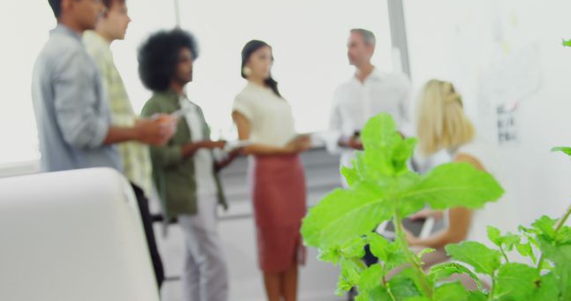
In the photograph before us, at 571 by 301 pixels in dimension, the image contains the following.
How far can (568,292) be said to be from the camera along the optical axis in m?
0.34

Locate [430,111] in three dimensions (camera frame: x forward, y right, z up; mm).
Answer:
(2877, 583, 156)

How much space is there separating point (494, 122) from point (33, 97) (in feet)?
7.55

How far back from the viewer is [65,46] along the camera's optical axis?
2288mm

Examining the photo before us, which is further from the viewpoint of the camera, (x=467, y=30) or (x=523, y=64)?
(x=467, y=30)

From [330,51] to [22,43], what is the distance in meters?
1.86

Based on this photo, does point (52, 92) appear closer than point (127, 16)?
Yes

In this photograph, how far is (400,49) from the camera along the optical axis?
4552 mm

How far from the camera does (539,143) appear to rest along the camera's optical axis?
3.16 metres

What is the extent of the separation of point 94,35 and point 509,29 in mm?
1861

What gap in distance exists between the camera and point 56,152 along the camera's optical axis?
7.70 ft

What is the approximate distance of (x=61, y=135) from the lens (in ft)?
7.65

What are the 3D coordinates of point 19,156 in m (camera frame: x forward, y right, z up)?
(4.42, -1.62, -0.04)

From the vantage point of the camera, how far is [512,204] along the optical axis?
274 centimetres

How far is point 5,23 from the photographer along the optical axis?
4.39m

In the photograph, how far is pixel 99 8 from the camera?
2.46 metres

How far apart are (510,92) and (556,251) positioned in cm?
322

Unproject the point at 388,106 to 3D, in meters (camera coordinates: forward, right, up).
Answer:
(3.39, 0.49, 0.21)

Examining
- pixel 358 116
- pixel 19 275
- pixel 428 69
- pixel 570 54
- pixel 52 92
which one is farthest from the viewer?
pixel 428 69

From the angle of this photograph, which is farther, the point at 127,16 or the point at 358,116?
the point at 358,116

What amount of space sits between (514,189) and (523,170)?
4.6 inches

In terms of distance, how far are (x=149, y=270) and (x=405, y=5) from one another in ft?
13.9

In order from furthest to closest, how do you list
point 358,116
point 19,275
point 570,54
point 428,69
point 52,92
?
point 428,69 → point 358,116 → point 570,54 → point 52,92 → point 19,275
